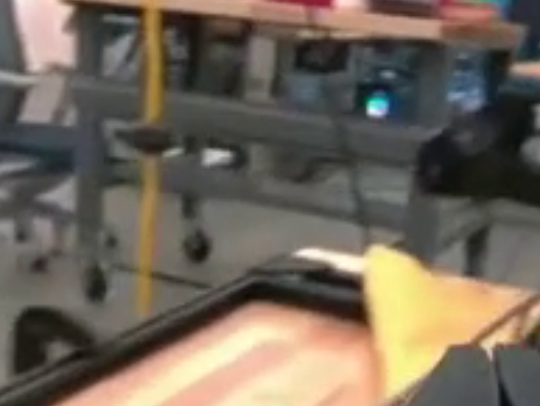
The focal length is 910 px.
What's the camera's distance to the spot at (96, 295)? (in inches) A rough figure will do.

Maybe 123 in.

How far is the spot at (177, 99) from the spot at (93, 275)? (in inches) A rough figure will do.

Just about 27 in.

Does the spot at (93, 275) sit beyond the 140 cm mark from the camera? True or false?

True

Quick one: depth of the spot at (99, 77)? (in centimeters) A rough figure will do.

Somewhere near 298 cm.

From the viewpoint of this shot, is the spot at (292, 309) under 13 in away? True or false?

False

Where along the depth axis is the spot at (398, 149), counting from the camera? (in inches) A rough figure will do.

Depth: 102 in.

